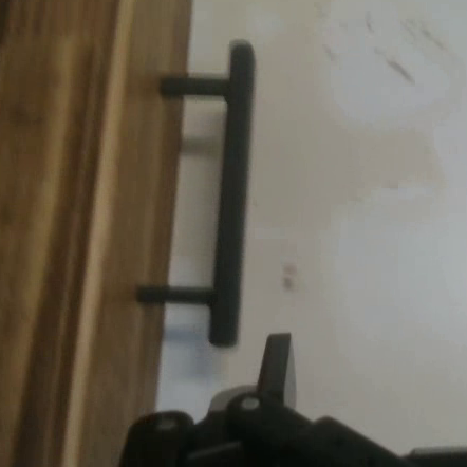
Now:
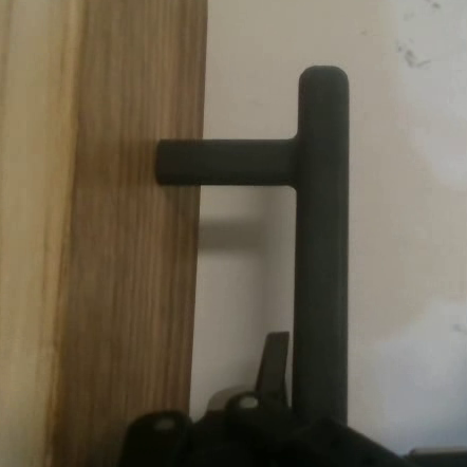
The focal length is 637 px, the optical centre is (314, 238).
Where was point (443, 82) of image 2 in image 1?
[347, 67]
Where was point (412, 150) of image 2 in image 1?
[328, 102]
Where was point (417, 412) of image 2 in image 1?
[324, 238]
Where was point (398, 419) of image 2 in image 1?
[313, 242]
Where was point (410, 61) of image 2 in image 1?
[329, 55]
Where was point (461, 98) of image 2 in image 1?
[356, 76]
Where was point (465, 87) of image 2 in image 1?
[359, 70]
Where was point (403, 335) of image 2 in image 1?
[318, 199]
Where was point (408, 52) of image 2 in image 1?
[328, 50]
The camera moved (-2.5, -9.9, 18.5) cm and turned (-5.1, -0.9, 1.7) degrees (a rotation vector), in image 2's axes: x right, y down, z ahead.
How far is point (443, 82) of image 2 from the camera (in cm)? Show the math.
Match in image 1: (347, 67)
Lens distortion: small
With the camera's turn undone = (347, 67) rotated by (5.1, 0.9, -1.7) degrees = (352, 3)
Shift in x = 352 - 443 = -91 px
Pixels from centre = 352 - 314 = 38 px
Depth = (focal length * move right - pixels from centre * move ahead) / shift = (637 * (-2.5) - 38 * 18.5) / (-91) = (-1592.5 - 703) / (-91) = -2295.5 / (-91) = 25.2 cm
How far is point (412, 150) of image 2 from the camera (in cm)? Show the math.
Match in image 1: (328, 102)
Lens distortion: small
With the camera's turn undone = (328, 102) rotated by (5.1, 0.9, -1.7) degrees = (333, 41)
Shift in y = 41 - 150 = -109 px
Pixels from centre = 41 - 238 = -197 px
Depth = (focal length * move down - pixels from centre * move ahead) / shift = (637 * (-9.9) - (-197) * 18.5) / (-109) = (-6306.3 - (-3644.5)) / (-109) = -2661.8 / (-109) = 24.4 cm
